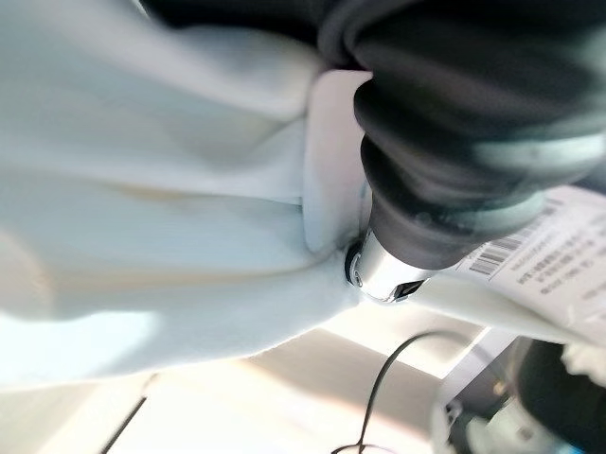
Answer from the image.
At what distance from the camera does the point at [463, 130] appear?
0.067 m
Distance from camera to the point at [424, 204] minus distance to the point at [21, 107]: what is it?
-0.031 m
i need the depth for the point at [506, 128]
0.062 m
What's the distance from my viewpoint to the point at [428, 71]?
0.061 m
